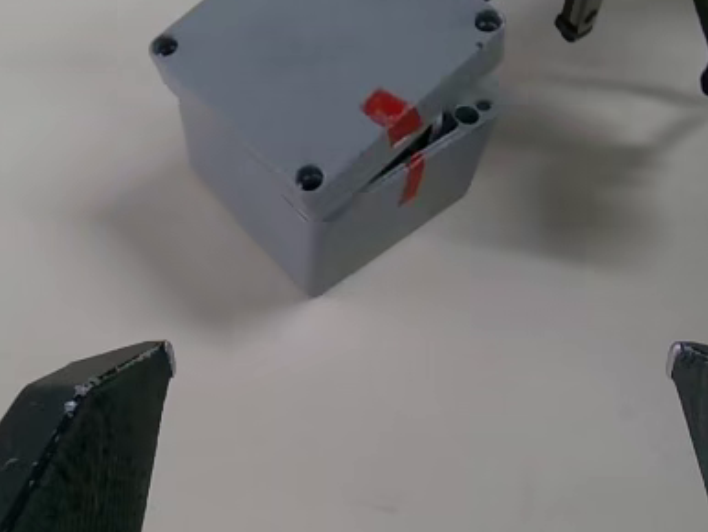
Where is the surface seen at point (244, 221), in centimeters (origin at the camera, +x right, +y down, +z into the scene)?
(-3.7, -1.5, 24.4)

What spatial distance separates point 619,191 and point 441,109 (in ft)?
0.330

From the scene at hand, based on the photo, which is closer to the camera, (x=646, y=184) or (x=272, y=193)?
(x=272, y=193)

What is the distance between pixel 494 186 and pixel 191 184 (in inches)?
4.25

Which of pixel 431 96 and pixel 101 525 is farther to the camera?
pixel 431 96

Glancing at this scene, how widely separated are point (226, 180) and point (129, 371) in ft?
0.515

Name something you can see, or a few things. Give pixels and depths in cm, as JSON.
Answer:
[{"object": "lid", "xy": [314, 63], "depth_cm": 19.4}, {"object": "box", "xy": [314, 182], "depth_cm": 18.5}]

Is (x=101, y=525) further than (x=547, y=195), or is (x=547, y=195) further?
(x=547, y=195)

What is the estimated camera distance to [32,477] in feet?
0.206

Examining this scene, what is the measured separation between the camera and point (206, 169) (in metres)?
0.246

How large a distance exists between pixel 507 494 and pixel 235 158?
125mm

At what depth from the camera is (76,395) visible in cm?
7.3

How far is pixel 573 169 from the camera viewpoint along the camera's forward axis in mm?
270

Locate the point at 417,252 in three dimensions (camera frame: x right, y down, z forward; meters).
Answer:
(0.021, -0.005, 0.249)

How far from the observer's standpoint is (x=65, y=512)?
0.217ft

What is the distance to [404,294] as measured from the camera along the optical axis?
240 millimetres

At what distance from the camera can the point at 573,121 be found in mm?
281

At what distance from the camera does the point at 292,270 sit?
0.771ft
